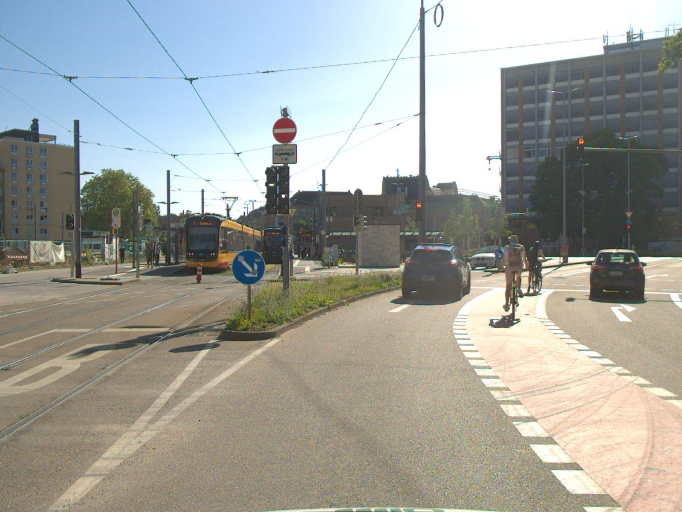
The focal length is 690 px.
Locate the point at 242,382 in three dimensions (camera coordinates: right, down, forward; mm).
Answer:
(-1139, 1401, 8023)

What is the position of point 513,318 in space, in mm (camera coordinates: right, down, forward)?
(3847, 1316, 15297)

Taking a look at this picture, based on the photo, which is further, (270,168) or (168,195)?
(168,195)

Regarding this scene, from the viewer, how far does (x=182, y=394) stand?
7.35 m

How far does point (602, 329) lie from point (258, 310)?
688cm

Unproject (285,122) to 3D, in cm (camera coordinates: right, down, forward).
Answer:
(-132, -303, 1639)

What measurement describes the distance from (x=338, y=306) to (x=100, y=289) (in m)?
13.1

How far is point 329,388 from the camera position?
25.0 feet

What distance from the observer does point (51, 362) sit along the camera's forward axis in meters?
9.28

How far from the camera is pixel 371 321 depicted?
1423 centimetres

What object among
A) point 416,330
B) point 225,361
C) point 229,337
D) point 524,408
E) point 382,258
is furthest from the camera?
point 382,258

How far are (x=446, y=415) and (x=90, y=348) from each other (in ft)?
20.8

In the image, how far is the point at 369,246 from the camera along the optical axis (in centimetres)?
4819

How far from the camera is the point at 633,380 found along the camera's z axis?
8314 mm

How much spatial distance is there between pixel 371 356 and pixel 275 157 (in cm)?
781

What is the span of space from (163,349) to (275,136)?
23.9ft

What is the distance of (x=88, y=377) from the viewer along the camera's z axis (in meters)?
8.20

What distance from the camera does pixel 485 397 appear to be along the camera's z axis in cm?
726

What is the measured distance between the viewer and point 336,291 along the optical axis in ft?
62.4

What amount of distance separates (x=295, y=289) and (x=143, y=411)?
12.3 metres

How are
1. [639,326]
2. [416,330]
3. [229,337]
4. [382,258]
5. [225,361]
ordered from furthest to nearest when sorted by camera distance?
[382,258]
[639,326]
[416,330]
[229,337]
[225,361]

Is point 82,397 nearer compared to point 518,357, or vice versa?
point 82,397

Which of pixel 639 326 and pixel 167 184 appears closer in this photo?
pixel 639 326
